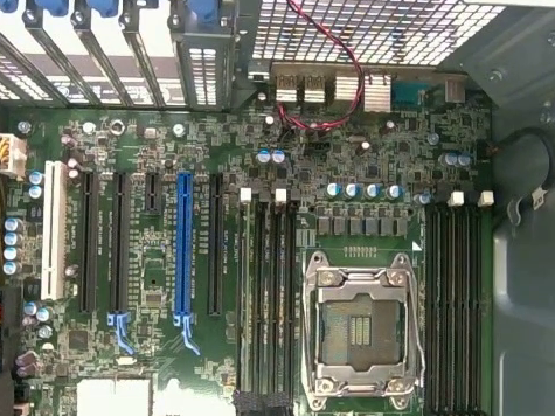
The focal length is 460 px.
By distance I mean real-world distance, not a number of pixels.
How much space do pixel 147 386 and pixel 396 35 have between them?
0.821ft

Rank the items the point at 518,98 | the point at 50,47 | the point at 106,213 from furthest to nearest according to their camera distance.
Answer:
the point at 106,213 > the point at 518,98 > the point at 50,47

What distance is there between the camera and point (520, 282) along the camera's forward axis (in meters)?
0.302

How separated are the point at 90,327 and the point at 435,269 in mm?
230

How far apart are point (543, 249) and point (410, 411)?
0.133 meters

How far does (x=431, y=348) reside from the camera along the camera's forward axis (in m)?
0.308

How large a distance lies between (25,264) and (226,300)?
0.132 meters

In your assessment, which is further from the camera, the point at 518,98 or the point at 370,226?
the point at 370,226

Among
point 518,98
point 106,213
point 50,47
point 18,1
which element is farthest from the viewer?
point 106,213

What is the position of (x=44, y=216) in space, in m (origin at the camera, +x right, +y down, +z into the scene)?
(-0.144, 0.005, 0.274)

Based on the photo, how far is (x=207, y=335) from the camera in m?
0.294

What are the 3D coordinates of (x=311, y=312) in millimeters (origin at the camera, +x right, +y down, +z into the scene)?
(22, 69, 302)

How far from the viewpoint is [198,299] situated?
295 mm

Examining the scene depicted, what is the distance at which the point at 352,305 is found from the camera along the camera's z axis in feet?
1.000

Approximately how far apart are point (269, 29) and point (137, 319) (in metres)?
0.191

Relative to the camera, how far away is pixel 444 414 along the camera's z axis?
301mm

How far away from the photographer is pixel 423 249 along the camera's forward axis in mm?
318

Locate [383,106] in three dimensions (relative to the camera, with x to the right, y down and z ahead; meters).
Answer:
(0.065, -0.062, 0.292)

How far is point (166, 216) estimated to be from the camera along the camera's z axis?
29.8cm

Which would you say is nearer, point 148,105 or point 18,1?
point 18,1

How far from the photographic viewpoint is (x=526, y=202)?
0.297 meters

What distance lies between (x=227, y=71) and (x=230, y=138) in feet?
0.228

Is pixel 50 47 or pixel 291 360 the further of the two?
pixel 291 360
